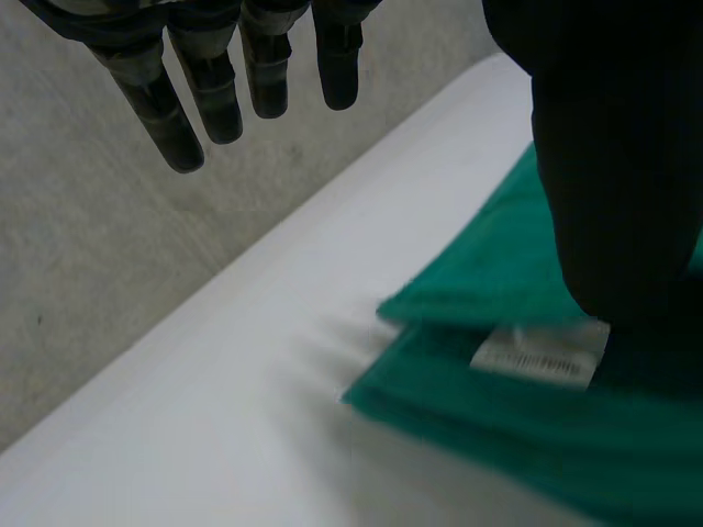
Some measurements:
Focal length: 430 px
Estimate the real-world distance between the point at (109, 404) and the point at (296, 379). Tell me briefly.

Straight line: 0.257 metres.

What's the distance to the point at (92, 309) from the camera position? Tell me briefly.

Roughly 0.565 metres from the viewpoint.

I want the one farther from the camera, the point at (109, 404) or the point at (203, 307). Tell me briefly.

The point at (203, 307) is farther.

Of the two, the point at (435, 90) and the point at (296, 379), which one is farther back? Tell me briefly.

Looks like the point at (435, 90).

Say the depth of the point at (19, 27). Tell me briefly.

0.506 metres from the camera.

